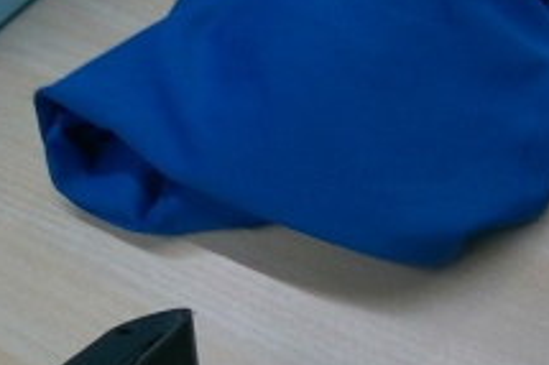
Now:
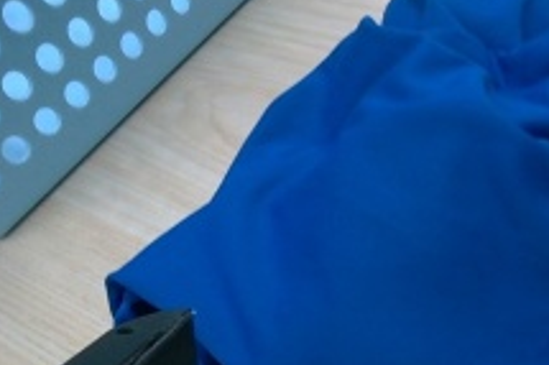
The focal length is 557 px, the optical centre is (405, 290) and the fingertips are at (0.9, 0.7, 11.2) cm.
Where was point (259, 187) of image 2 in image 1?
[196, 17]
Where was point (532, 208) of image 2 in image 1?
[472, 11]
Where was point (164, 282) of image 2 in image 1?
[100, 98]
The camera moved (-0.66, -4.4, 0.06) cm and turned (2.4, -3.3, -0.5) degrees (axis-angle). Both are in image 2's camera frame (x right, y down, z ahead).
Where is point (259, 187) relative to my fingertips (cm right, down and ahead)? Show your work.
In image 1: (196, 17)
Lens distortion: small
With the camera's turn undone = (196, 17) rotated by (-2.4, 3.3, 0.5) degrees = (238, 49)
Shift in y = 49 − 187 = -138 px
Pixels from centre = 49 − 290 = -241 px
Depth = (focal length × move down − pixels from centre × move ahead) / shift = (557 × (-4.4) − (-241) × 0.06) / (-138) = (-2450.8 − (-14.46)) / (-138) = -2436.34 / (-138) = 17.7 cm
Right of the camera = (x − centre x) × depth / focal length = (259 − 405) × 17.7 / 557 = -4.6 cm
Down from the camera = (y − centre y) × depth / focal length = (187 − 290) × 17.7 / 557 = -3.3 cm
From the fingertips = (right, down, depth) − fingertips = (-4.6, -3.3, 17.7) − (0.9, 0.7, 11.2) = (-5.5, -4.0, 6.5) cm
Between the fingers? no
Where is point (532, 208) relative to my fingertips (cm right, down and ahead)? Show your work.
In image 1: (472, 11)
Lens distortion: small
With the camera's turn undone = (472, 11) rotated by (-2.4, 3.3, 0.5) degrees = (505, 38)
Shift in y = 38 − 208 = -170 px
Pixels from centre = 38 − 290 = -252 px
Depth = (focal length × move down − pixels from centre × move ahead) / shift = (557 × (-4.4) − (-252) × 0.06) / (-170) = (-2450.8 − (-15.12)) / (-170) = -2435.68 / (-170) = 14.3 cm
Right of the camera = (x − centre x) × depth / focal length = (532 − 405) × 14.3 / 557 = 3.3 cm
Down from the camera = (y − centre y) × depth / focal length = (208 − 290) × 14.3 / 557 = -2.1 cm
From the fingertips = (right, down, depth) − fingertips = (3.3, -2.1, 14.3) − (0.9, 0.7, 11.2) = (2.4, -2.8, 3.1) cm
Between the fingers? no
